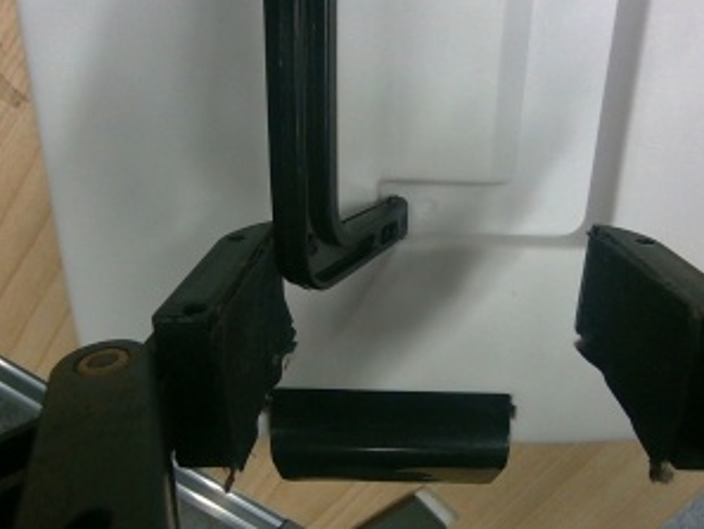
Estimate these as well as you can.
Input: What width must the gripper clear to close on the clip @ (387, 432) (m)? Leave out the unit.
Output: 0.026
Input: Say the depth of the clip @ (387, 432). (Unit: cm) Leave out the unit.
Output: 14.5
